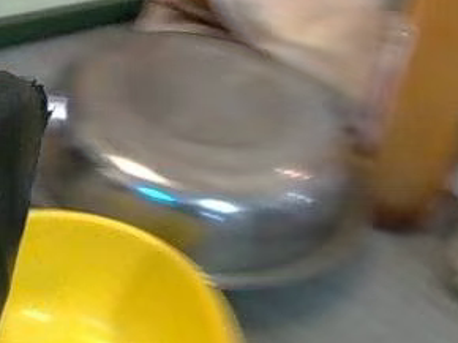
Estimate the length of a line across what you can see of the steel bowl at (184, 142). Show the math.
Physical span ~ 16.0 cm
Edges: (55, 80), (362, 229)
Span in pixels = sqrt((362 - 55)**2 + (229 - 80)**2) = 341 px
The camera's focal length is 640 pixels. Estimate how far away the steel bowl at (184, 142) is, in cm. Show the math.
Depth = focal length * physical span / span in pixels = 640 * 16.0 / 341 = 30.0 cm
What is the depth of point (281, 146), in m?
0.28
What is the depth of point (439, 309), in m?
0.29
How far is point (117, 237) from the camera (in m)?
0.22
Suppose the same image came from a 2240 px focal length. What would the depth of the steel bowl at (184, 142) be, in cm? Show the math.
Depth = focal length * physical span / span in pixels = 2240 * 16.0 / 341 = 105.1 cm
